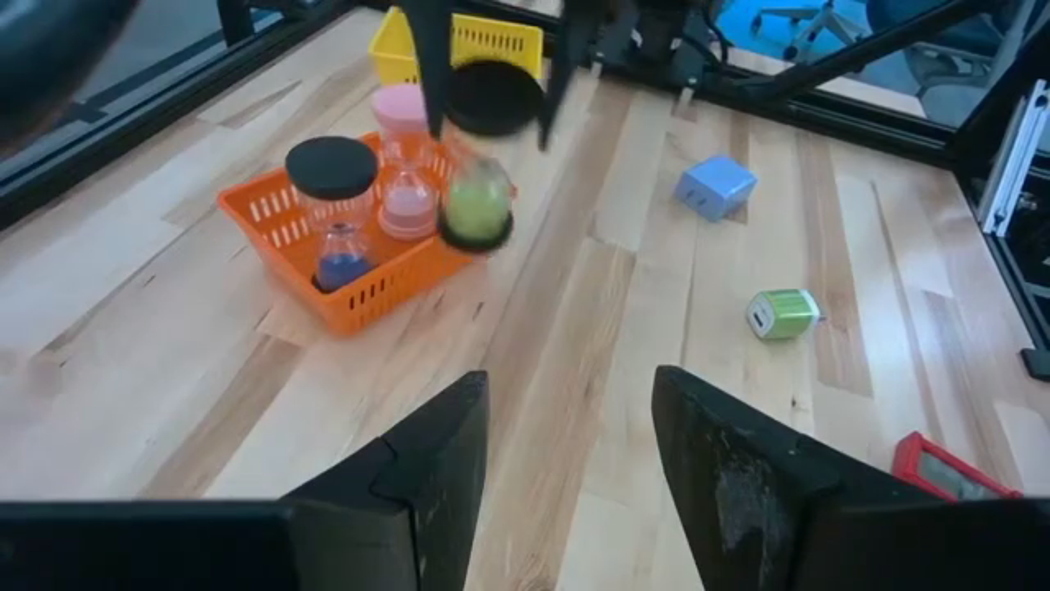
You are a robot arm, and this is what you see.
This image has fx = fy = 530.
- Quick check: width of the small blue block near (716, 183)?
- 0.055m
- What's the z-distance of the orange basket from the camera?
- 0.329m
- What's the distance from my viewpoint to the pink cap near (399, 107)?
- 0.326m
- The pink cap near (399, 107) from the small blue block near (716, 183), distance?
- 0.270m
